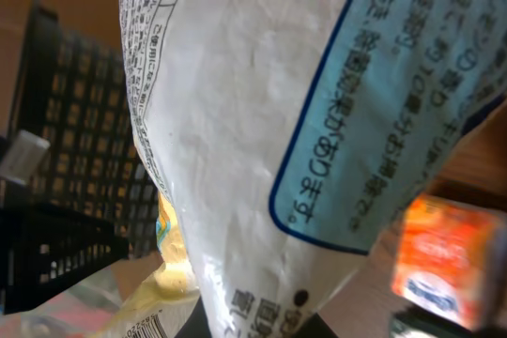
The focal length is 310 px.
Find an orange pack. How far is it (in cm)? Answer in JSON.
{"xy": [457, 234], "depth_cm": 18.8}
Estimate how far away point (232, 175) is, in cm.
7.0
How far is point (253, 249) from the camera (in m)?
0.067
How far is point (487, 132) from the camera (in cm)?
20.8
